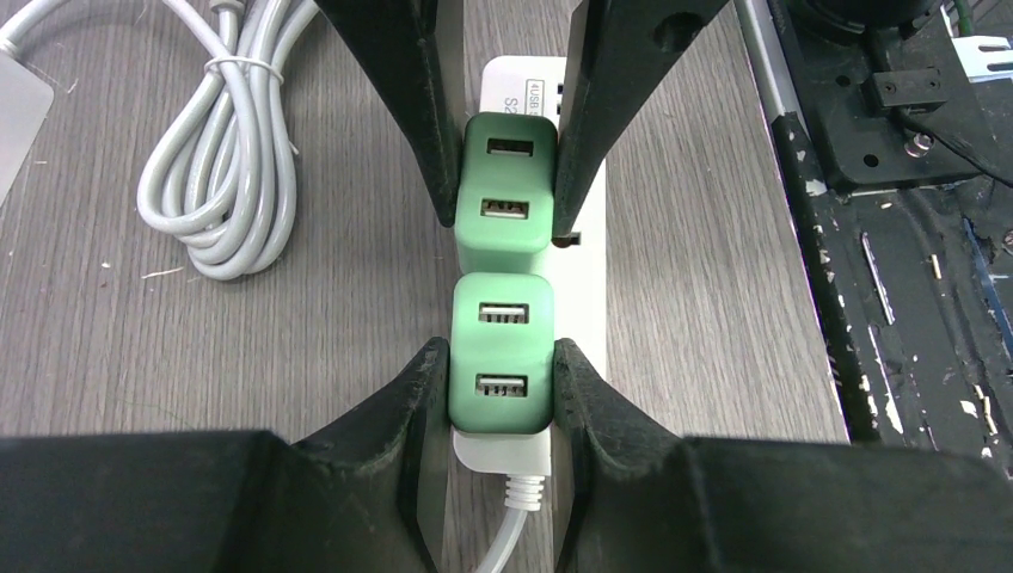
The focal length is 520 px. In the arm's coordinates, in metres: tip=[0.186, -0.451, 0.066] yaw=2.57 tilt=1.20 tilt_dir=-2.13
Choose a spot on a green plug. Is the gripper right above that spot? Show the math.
Green plug: pixel (502, 313)
Going straight down, the gripper lands at: (497, 351)
Offset right in the picture ~ 0.003 m
Offset up in the picture ~ 0.005 m
Picture right, in the arm's axes = (cos(yaw), sin(yaw)) = (cos(2.57), sin(2.57)) = (-0.841, 0.541)
Picture up, in the arm's axes = (-sin(yaw), cos(yaw)) = (-0.541, -0.841)
Move = offset right * picture right + offset up * picture up = 0.003 * (-0.841, 0.541) + 0.005 * (-0.541, -0.841) = (-0.005, -0.003) m
New position = tip + move = (0.186, -0.451) + (-0.005, -0.003) = (0.181, -0.454) m
Distance to move = sqrt((-0.005)**2 + (-0.003)**2) = 0.006 m
Lined up (within 0.02 m)? 0.006 < 0.02, so yes
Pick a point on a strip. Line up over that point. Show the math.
Strip: pixel (583, 299)
Going straight down, the gripper lands at: (497, 351)
Offset right in the picture ~ 0.028 m
Offset up in the picture ~ 0.023 m
Picture right, in the arm's axes = (cos(yaw), sin(yaw)) = (cos(2.57), sin(2.57)) = (-0.841, 0.541)
Picture up, in the arm's axes = (-sin(yaw), cos(yaw)) = (-0.541, -0.841)
Move = offset right * picture right + offset up * picture up = 0.028 * (-0.841, 0.541) + 0.023 * (-0.541, -0.841) = (-0.036, -0.004) m
New position = tip + move = (0.186, -0.451) + (-0.036, -0.004) = (0.150, -0.455) m
Distance to move = sqrt((-0.036)**2 + (-0.004)**2) = 0.036 m
Lined up to begin with (within 0.02 m)? 0.036 >= 0.02, so no
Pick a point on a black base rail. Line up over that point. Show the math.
Black base rail: pixel (884, 179)
Going straight down, the gripper lands at: (497, 351)
Offset right in the picture ~ 0.159 m
Offset up in the picture ~ 0.081 m
Picture right, in the arm's axes = (cos(yaw), sin(yaw)) = (cos(2.57), sin(2.57)) = (-0.841, 0.541)
Picture up, in the arm's axes = (-sin(yaw), cos(yaw)) = (-0.541, -0.841)
Move = offset right * picture right + offset up * picture up = 0.159 * (-0.841, 0.541) + 0.081 * (-0.541, -0.841) = (-0.178, 0.018) m
New position = tip + move = (0.186, -0.451) + (-0.178, 0.018) = (0.008, -0.433) m
Distance to move = sqrt((-0.178)**2 + 0.018**2) = 0.179 m
Lined up to begin with (within 0.02 m)? 0.179 >= 0.02, so no
